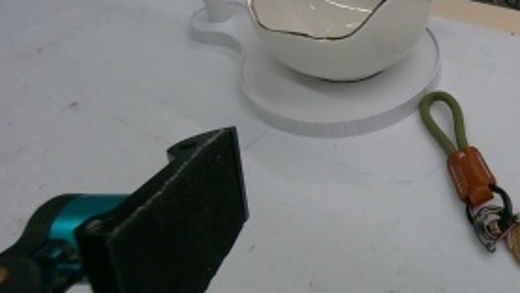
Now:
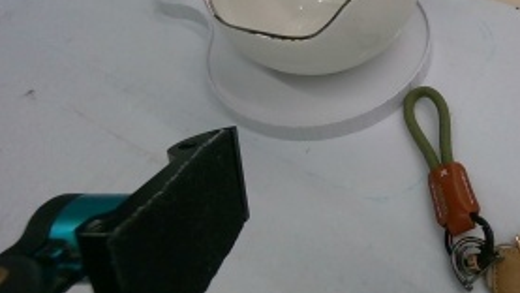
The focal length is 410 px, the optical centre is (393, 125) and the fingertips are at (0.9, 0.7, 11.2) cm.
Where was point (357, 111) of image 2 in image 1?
[380, 110]
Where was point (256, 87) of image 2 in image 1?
[287, 92]
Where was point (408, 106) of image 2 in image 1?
[424, 107]
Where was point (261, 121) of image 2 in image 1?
[293, 118]
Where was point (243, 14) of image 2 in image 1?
[278, 29]
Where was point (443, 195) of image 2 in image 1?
[463, 172]
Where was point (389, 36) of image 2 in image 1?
[404, 50]
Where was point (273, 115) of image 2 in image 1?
[303, 114]
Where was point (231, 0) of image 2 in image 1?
[269, 17]
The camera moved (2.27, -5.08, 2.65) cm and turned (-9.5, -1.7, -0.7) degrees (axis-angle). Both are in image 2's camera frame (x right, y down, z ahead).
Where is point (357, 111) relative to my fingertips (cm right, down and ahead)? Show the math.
Match in image 1: (380, 110)
Lens distortion: small
Corrected for the turn = (380, 110) rotated by (9.5, 1.7, 0.7) degrees = (393, 41)
Shift in y = 41 − 111 = -70 px
Pixels from centre = 41 − 125 = -84 px
Depth = (focal length × move down − pixels from centre × move ahead) ÷ shift = (410 × (-5.08) − (-84) × 2.65) ÷ (-70) = (-2082.8 − (-222.6)) ÷ (-70) = -1860.2 ÷ (-70) = 26.6 cm
Right of the camera = (x − centre x) × depth ÷ focal length = (357 − 393) × 26.6 ÷ 410 = -2.3 cm
Down from the camera = (y − centre y) × depth ÷ focal length = (111 − 125) × 26.6 ÷ 410 = -0.9 cm
Offset = (right, down, depth) − fingertips = (-2.3, -0.9, 26.6) − (0.9, 0.7, 11.2) = (-3.2, -1.6, 15.4) cm
Between the fingers? no
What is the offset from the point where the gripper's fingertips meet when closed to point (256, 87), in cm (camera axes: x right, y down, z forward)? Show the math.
Match in image 1: (287, 92)
Lens distortion: small
Corrected for the turn = (287, 92) rotated by (9.5, 1.7, 0.7) degrees = (298, 21)
Shift in y = 21 − 87 = -66 px
Pixels from centre = 21 − 125 = -104 px
Depth = (focal length × move down − pixels from centre × move ahead) ÷ shift = (410 × (-5.08) − (-104) × 2.65) ÷ (-66) = (-2082.8 − (-275.6)) ÷ (-66) = -1807.2 ÷ (-66) = 27.4 cm
Right of the camera = (x − centre x) × depth ÷ focal length = (256 − 393) × 27.4 ÷ 410 = -9.2 cm
Down from the camera = (y − centre y) × depth ÷ focal length = (87 − 125) × 27.4 ÷ 410 = -2.5 cm
Offset = (right, down, depth) − fingertips = (-9.2, -2.5, 27.4) − (0.9, 0.7, 11.2) = (-10.1, -3.2, 16.2) cm
Between the fingers? no
